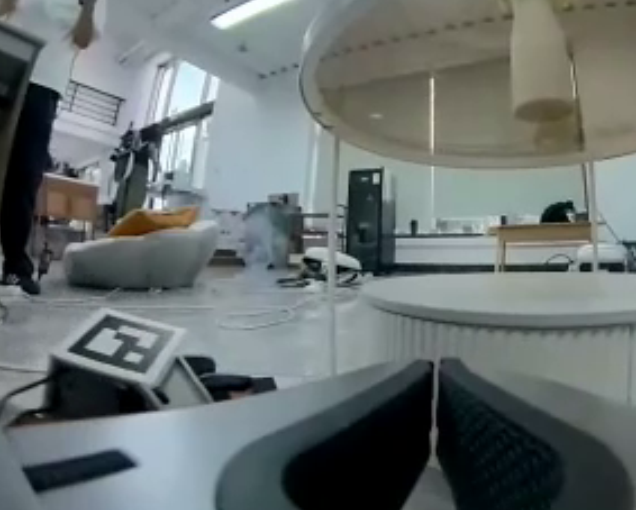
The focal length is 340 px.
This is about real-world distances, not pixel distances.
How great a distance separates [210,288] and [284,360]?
4.304 ft

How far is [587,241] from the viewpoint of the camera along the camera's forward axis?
2.095 m

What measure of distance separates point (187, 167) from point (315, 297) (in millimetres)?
5403

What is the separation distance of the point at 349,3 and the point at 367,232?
2984 millimetres

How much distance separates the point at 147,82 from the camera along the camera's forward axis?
708.1 centimetres

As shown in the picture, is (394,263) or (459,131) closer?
(459,131)

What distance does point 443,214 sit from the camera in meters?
3.461

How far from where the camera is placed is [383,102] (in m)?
0.402

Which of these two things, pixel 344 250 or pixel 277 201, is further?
pixel 277 201

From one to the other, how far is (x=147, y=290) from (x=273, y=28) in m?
3.321

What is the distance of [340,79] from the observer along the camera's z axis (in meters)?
0.351

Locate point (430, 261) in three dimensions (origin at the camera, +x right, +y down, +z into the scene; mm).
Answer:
(1116, 88, 3343)

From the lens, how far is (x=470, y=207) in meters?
3.270

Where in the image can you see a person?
[61, 55]

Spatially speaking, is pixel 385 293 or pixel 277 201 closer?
pixel 385 293

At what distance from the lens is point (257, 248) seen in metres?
4.162

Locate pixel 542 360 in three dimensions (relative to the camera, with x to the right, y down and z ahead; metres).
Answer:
(0.136, 0.074, 0.183)

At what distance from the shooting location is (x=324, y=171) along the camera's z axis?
14.089 ft
